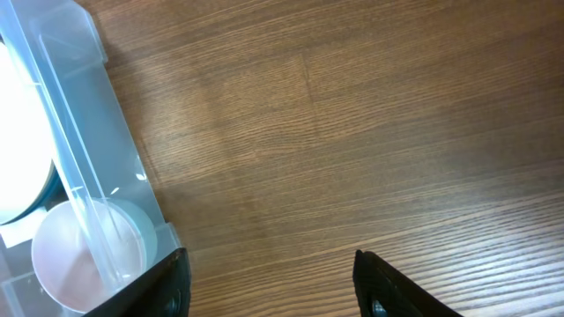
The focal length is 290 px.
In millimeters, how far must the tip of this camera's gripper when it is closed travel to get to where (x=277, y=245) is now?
243

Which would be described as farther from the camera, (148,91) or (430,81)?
(148,91)

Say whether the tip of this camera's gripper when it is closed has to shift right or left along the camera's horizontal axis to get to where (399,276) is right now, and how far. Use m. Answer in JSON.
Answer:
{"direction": "right", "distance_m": 0.030}

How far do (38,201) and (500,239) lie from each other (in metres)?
0.487

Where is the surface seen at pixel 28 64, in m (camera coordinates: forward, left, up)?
(0.207, 0.183, 0.068)

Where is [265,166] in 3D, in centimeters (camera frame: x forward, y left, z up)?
(32.3, 1.5, -1.1)

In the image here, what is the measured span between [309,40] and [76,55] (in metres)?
0.235

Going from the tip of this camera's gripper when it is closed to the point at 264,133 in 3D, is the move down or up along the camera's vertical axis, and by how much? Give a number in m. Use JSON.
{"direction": "up", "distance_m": 0.062}

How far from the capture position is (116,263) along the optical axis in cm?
23.5

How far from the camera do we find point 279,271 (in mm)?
330

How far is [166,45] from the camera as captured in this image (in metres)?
0.323

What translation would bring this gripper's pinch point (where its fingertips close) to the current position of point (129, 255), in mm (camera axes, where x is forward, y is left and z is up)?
(164, 136, -55)

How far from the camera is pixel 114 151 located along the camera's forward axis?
0.953ft

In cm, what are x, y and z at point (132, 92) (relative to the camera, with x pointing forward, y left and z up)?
(32.9, 17.0, 7.5)

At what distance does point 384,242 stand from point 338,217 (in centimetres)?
5.9

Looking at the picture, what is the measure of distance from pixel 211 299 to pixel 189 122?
0.211m

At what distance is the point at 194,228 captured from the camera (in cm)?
33.4

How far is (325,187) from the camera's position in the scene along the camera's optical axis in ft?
1.050

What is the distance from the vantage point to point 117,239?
248 mm

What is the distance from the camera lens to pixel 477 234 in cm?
31.1

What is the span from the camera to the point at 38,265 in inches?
11.32

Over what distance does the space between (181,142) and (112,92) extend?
10.0 centimetres

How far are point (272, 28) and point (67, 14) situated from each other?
20.6 cm
